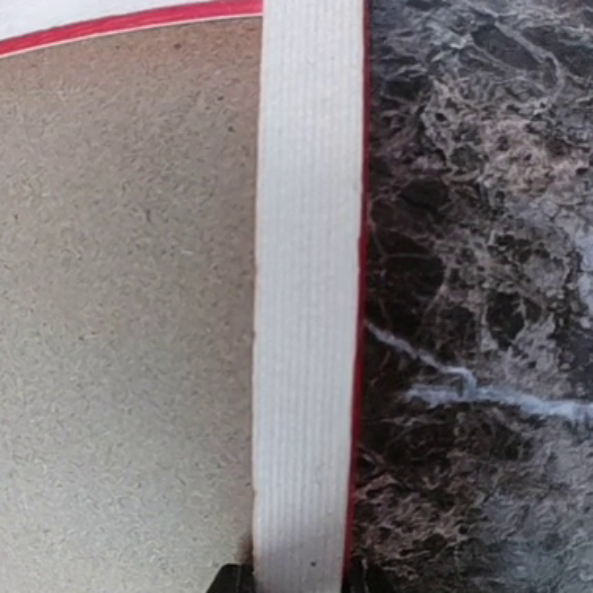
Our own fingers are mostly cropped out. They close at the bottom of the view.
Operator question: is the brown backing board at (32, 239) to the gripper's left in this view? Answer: Yes
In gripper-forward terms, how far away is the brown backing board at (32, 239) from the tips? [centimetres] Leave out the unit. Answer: 3.8
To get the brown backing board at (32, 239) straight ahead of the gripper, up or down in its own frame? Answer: up
